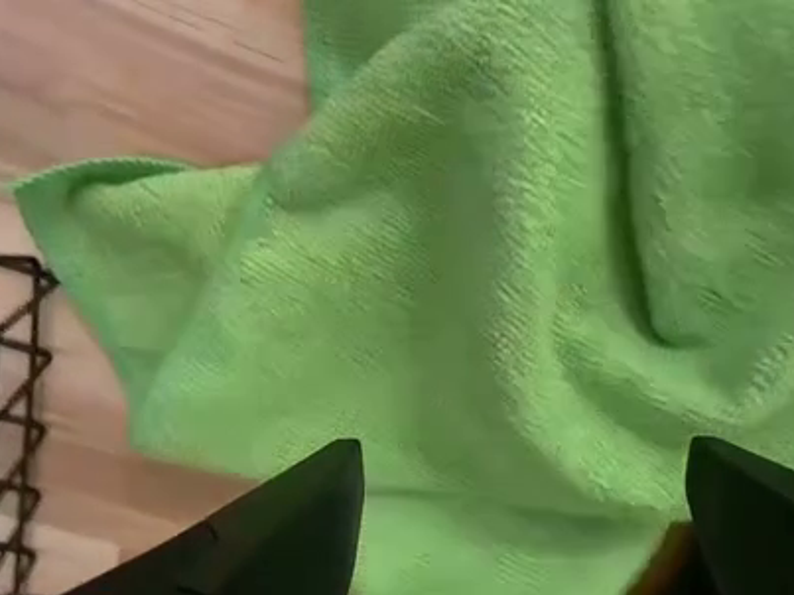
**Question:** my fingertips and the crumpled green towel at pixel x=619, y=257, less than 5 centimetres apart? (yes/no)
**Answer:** No

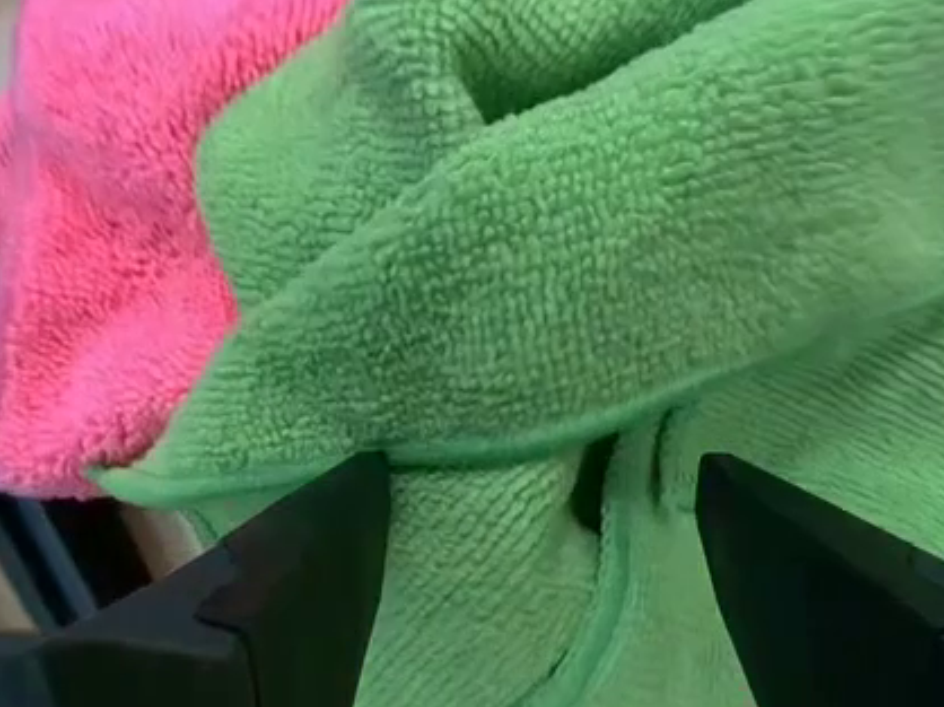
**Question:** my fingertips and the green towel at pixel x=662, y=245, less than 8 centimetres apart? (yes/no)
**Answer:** Yes

